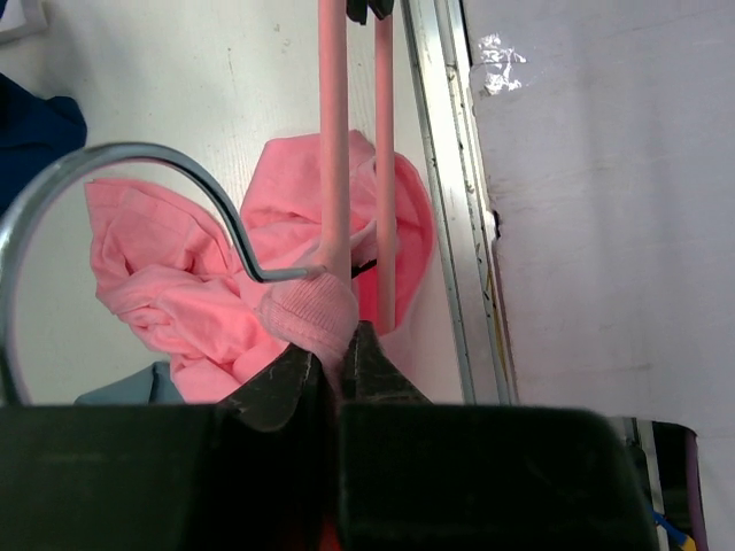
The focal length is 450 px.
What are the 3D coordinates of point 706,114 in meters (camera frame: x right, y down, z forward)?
(0.246, -0.117, 0.314)

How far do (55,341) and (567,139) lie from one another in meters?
0.54

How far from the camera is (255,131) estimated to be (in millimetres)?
400

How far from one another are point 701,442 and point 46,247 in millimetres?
628

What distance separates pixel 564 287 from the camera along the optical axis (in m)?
0.35

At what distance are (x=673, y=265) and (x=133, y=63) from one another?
1.624 feet

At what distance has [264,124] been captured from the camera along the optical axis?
0.40m

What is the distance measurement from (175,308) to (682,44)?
0.43 m

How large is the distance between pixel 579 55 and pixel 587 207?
0.11 m

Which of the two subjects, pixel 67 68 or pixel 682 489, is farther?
pixel 67 68

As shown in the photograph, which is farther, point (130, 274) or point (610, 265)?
point (130, 274)

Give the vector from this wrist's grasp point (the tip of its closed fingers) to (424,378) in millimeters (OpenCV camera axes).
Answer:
(62, 68, 239)

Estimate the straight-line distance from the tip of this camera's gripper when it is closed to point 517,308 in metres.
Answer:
0.25

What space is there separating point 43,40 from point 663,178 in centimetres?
57.3

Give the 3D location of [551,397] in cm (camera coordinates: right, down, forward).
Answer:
(15.6, 9.5, 36.1)

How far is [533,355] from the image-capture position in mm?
361

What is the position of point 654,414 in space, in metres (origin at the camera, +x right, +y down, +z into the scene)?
(0.228, 0.105, 0.345)

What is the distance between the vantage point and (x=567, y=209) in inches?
13.47

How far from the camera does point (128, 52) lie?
422 millimetres

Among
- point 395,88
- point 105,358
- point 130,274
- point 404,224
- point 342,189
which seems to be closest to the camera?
point 342,189

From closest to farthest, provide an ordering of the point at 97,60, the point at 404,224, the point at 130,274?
1. the point at 404,224
2. the point at 130,274
3. the point at 97,60

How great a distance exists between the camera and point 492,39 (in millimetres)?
341

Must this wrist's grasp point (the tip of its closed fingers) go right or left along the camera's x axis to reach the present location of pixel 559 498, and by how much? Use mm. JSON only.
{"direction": "right", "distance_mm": 19}

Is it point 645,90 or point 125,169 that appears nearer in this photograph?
point 645,90

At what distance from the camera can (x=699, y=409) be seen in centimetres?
33.7

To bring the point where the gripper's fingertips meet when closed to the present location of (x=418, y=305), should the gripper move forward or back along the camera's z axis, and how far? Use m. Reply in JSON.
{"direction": "forward", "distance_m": 0.234}

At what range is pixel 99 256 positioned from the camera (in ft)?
1.29
